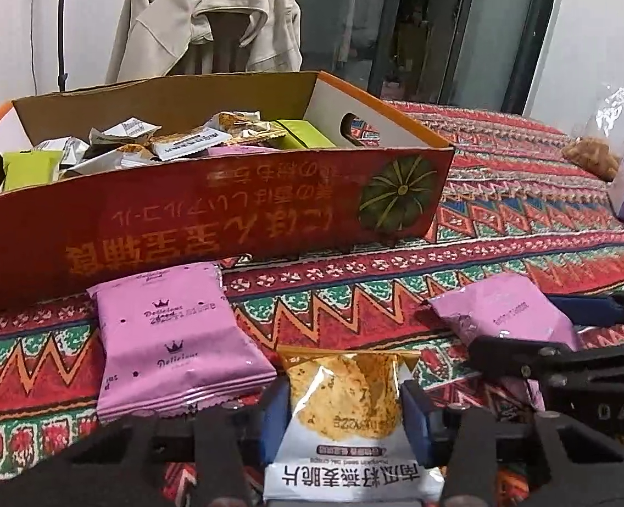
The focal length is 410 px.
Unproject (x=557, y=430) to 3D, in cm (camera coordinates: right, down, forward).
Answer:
(5.6, 4.0, 7.6)

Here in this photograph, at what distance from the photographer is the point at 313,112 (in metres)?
0.412

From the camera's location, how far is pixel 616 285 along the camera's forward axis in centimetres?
26.7

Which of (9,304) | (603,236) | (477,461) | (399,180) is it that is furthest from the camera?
(603,236)

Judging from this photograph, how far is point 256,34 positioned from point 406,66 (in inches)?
107.53

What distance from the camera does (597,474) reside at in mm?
53

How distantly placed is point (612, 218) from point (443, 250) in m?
0.278

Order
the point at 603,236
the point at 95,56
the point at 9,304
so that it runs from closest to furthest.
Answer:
the point at 9,304, the point at 603,236, the point at 95,56

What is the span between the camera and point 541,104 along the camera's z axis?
231.7cm

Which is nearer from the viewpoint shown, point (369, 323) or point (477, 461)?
point (477, 461)

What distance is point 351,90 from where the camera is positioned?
35.6 centimetres

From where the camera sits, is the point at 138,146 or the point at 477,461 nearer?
the point at 477,461

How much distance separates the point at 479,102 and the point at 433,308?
2575 mm

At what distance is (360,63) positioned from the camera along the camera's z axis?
2213mm

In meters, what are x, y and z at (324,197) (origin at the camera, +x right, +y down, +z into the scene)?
(0.007, -0.032, 0.230)

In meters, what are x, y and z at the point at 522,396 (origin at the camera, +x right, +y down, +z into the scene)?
(0.098, 0.066, 0.166)

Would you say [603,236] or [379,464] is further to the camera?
[603,236]

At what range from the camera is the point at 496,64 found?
2196 millimetres

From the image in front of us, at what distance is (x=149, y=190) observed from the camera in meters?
0.184

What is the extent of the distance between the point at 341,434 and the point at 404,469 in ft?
0.079

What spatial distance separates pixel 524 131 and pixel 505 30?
1.997 metres

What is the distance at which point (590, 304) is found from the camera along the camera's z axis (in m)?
0.190

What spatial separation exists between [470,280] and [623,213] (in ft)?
0.988
